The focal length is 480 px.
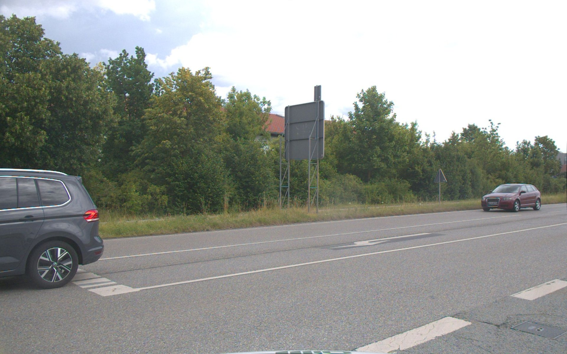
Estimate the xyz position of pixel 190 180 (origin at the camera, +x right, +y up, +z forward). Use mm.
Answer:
(-4839, -282, 23706)

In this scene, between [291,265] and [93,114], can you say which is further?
[93,114]

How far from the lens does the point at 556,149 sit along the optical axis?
57.4 meters

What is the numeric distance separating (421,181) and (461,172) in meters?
5.60

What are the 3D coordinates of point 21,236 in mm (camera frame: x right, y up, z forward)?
(-3643, -807, 6516)

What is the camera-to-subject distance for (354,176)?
3273 cm

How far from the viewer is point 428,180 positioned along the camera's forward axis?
37.5m

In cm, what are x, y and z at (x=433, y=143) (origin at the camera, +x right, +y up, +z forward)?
(1264, 252, 4142)

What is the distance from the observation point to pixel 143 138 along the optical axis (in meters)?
30.5

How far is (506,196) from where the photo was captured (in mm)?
24998

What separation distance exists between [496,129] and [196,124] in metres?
32.9

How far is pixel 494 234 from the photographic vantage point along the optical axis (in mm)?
13664

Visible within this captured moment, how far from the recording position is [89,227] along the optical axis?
7.10 m

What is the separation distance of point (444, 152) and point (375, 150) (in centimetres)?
918

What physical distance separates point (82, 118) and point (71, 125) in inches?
20.5

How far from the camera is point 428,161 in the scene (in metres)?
38.6

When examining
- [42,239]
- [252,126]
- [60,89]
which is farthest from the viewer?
[252,126]

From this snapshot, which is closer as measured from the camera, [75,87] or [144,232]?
[144,232]

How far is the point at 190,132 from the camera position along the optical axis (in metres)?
24.2

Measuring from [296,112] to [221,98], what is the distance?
5.91 metres

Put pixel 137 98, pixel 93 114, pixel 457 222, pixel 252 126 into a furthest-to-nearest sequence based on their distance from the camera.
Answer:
pixel 252 126
pixel 137 98
pixel 93 114
pixel 457 222

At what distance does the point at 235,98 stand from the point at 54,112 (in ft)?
54.6

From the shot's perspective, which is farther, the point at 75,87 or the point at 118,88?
the point at 118,88
